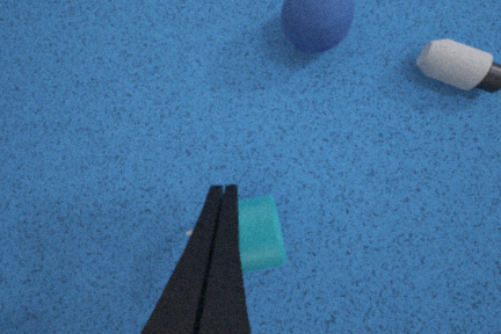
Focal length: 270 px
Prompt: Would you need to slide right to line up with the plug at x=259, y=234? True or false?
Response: true

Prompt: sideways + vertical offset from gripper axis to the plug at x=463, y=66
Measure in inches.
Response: right by 4.6 inches and up by 1.4 inches

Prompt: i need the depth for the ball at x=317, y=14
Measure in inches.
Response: 5.3 inches

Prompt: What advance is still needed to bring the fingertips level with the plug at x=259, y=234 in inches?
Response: 0.8 inches

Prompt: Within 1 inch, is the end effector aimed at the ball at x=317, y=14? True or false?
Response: false

